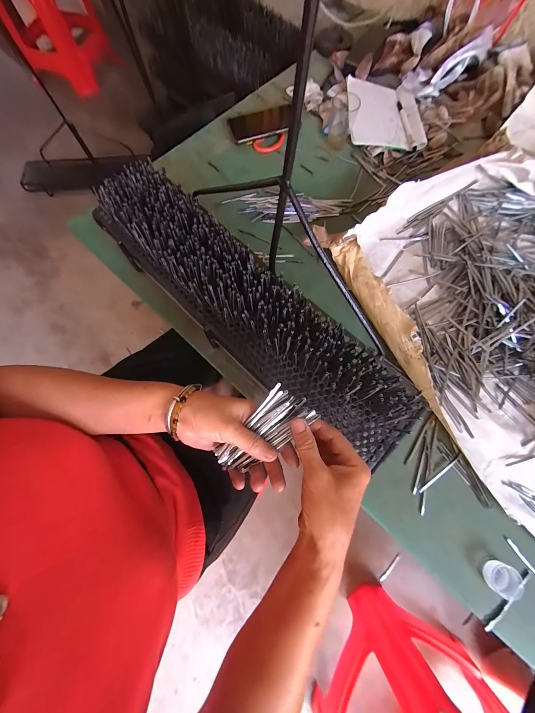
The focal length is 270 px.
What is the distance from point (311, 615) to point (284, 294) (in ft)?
1.117

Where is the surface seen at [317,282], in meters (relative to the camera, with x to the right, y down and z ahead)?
(0.099, -0.146, 0.526)

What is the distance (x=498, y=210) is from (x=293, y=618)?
79.4 cm

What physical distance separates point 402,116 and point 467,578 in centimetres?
92.9

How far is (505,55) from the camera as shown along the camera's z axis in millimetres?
612

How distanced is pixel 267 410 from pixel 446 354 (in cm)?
36.7

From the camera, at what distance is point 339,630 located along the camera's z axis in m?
0.831

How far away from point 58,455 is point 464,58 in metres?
1.167

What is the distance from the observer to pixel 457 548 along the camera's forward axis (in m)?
0.391

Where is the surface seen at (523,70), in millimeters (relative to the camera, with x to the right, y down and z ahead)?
(597, -667, 618)

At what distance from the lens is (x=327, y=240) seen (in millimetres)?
503

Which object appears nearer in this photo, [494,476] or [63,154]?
[494,476]

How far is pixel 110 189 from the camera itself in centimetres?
42.6

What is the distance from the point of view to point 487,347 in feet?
1.520

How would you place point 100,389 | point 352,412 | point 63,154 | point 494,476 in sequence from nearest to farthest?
point 100,389 < point 352,412 < point 494,476 < point 63,154

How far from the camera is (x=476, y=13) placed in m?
0.657

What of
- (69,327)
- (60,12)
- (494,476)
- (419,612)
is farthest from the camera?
(60,12)

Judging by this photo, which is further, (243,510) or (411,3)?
(411,3)

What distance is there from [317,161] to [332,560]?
0.750 metres

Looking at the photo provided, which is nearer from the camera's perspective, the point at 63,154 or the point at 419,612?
the point at 419,612

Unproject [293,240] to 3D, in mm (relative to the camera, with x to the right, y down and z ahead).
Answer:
(52, -234, 537)

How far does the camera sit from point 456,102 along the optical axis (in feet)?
2.206

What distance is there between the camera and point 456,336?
18.97 inches
